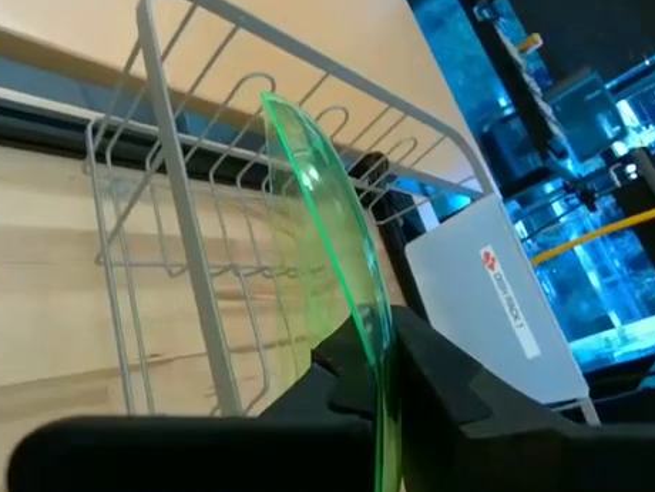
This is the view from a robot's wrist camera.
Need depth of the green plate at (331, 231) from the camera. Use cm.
Looks like 9.4 cm.

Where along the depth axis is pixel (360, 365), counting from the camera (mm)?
Looks like 73 mm.

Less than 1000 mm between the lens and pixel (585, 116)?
nope

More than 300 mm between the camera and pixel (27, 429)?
nope

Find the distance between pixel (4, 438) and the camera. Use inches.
That's 8.2 in.

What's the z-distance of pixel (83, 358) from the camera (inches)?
9.8 in.

